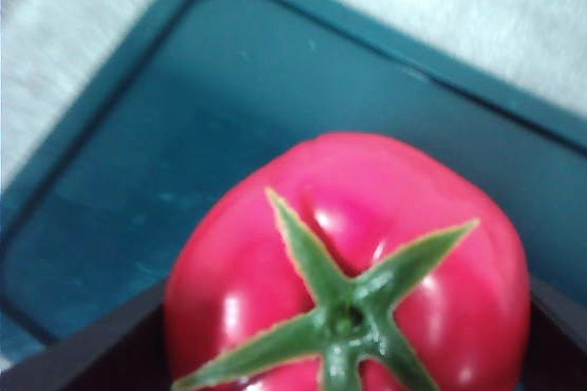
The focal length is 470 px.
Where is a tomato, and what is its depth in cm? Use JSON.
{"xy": [301, 316], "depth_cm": 8.8}
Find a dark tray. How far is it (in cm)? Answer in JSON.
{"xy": [243, 64], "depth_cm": 17.7}
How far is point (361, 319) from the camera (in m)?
0.088
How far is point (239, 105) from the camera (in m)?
0.173
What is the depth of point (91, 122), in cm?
17.3
